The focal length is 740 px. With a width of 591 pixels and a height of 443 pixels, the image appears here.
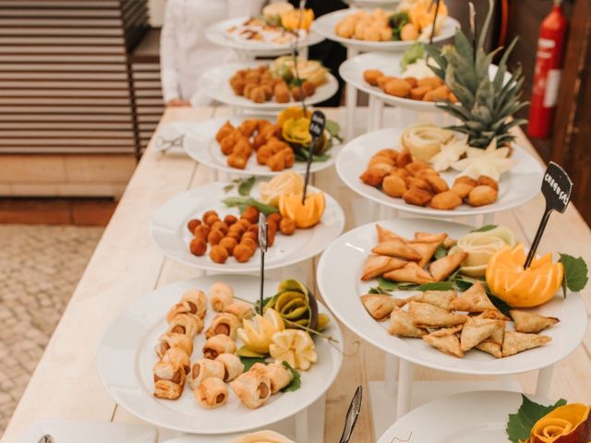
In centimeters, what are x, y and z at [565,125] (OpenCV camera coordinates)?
(114, -41, 312)

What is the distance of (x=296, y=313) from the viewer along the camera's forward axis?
4.00 ft

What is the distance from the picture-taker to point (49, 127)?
4277 millimetres

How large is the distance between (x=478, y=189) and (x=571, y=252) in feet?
1.79

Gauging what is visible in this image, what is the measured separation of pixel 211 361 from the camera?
1.14 meters

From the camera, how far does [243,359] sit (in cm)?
119

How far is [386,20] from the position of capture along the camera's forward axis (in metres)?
2.30

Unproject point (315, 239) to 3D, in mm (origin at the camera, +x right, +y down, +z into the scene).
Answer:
(40, 36, 1490)

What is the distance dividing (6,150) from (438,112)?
3118mm

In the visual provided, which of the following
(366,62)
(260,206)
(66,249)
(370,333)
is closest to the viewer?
(370,333)

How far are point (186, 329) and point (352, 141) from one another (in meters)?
0.63

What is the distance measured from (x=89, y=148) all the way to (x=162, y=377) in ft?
11.2

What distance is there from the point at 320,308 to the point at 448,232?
0.29 m

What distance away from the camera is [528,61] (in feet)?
12.3

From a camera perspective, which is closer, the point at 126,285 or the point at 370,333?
the point at 370,333

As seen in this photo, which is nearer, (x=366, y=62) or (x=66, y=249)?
(x=366, y=62)

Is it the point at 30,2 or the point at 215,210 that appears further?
the point at 30,2

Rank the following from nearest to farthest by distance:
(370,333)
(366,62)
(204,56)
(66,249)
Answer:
(370,333) < (366,62) < (204,56) < (66,249)

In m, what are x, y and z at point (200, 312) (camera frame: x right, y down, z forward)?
(-0.17, 0.16, 1.30)

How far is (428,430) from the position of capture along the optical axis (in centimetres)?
99

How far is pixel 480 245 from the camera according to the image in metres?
1.27

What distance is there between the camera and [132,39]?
407cm

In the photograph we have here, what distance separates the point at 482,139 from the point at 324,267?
0.60 metres
